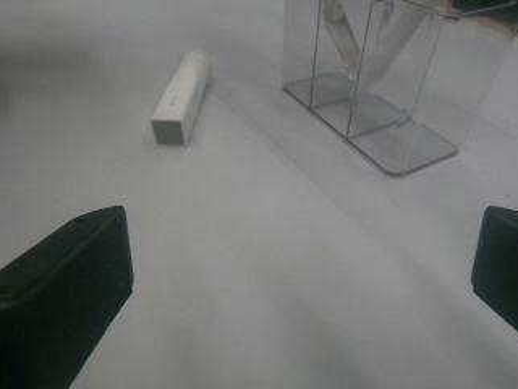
Find the true width of the tube at <182, 98>. Answer in m. Number only. -> 0.023
distance camera the tube at <182, 98>
Answer in m. Number only. -> 0.219
please estimate depth for the organizer at <373, 80>
Answer in m. Number only. -> 0.183
